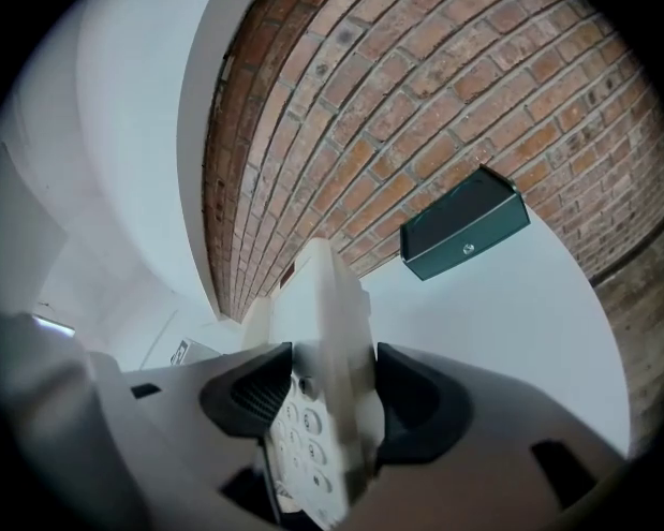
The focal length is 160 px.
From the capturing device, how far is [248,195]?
496 millimetres

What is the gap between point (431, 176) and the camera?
301 millimetres

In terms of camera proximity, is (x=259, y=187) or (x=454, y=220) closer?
(x=454, y=220)

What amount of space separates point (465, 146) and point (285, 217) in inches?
20.42

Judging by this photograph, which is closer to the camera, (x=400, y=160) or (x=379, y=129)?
(x=379, y=129)

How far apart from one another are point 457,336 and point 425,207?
29.6 centimetres

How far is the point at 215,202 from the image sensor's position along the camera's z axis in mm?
562

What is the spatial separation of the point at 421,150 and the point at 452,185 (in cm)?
10.5

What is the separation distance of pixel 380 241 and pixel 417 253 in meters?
0.181

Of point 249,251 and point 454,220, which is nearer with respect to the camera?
point 454,220

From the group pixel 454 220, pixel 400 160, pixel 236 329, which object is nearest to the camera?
pixel 454 220

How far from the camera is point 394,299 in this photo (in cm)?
39.0

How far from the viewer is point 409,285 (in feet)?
1.209

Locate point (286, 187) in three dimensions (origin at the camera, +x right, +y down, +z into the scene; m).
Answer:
(-0.131, -0.228, 0.436)

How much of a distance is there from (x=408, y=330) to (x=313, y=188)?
0.415 meters

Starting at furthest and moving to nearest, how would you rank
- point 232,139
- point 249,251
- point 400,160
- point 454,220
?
1. point 249,251
2. point 232,139
3. point 400,160
4. point 454,220

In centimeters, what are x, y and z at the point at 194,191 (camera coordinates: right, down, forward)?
(-47.9, -25.9, 43.9)

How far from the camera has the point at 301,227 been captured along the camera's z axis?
532mm

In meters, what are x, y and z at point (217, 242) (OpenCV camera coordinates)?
(-0.629, -0.124, 0.779)

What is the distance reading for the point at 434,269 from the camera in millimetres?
301

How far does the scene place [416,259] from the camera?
30.0 centimetres

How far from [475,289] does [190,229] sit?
2.991 feet

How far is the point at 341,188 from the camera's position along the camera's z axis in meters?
0.393
